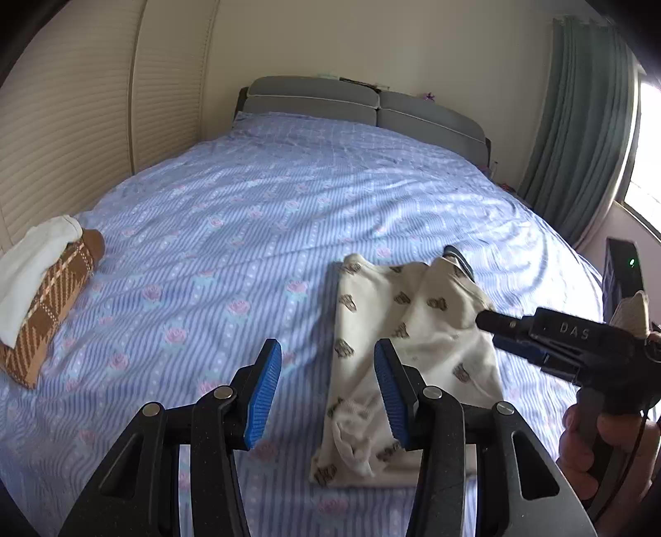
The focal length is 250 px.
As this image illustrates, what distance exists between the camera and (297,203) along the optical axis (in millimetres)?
435

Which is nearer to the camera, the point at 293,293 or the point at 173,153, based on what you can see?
the point at 293,293

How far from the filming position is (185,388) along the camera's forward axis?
0.559ft

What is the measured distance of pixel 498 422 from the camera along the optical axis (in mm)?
54

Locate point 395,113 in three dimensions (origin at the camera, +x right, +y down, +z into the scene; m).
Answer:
(0.470, -1.139, 1.411)

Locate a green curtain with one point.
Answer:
(586,124)

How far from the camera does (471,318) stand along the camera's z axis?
0.717ft

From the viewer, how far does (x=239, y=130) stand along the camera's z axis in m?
1.105

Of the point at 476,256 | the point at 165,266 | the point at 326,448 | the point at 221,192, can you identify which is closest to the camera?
the point at 326,448

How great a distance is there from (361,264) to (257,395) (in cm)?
23.5

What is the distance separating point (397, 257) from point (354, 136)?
3.294 ft

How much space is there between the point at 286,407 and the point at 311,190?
0.423 m

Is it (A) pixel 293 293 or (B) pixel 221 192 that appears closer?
(A) pixel 293 293

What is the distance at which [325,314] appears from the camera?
25.1cm

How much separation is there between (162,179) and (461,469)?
694 mm

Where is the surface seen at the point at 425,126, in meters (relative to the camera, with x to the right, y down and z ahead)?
(0.677, -1.058, 1.410)

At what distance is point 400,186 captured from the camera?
61.0cm

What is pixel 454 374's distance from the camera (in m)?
0.200

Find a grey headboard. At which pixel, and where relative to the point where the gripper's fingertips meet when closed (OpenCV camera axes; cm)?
(358, 103), offset (21.3, -122.0, 125.9)

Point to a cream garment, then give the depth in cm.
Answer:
(412,352), 21.2 cm
